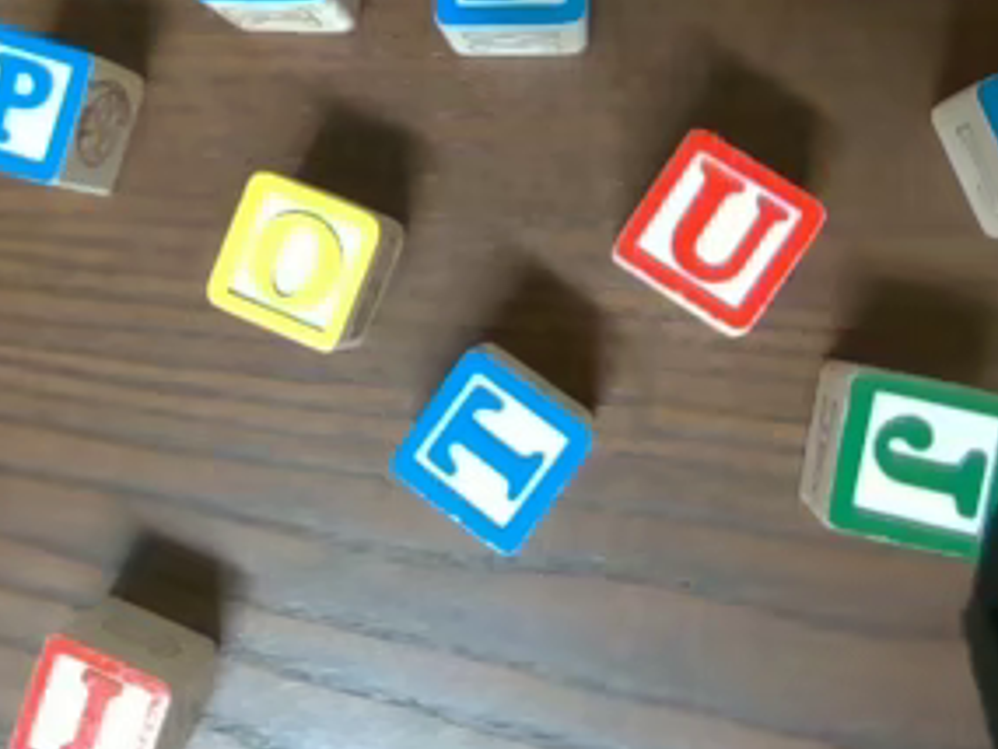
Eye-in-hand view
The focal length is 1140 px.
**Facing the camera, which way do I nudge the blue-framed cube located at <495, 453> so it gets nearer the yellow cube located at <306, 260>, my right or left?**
Right

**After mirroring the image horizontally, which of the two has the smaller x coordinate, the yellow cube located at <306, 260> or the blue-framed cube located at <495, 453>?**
The blue-framed cube

